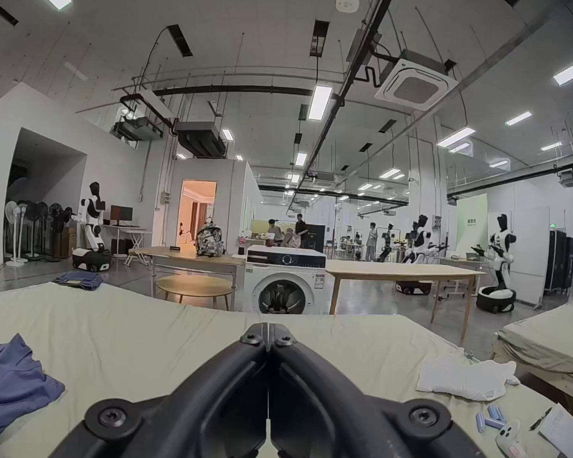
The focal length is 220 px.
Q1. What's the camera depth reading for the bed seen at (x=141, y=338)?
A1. 0.61 meters

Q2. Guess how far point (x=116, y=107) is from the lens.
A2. 4.81 meters

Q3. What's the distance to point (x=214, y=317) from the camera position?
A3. 0.94 meters

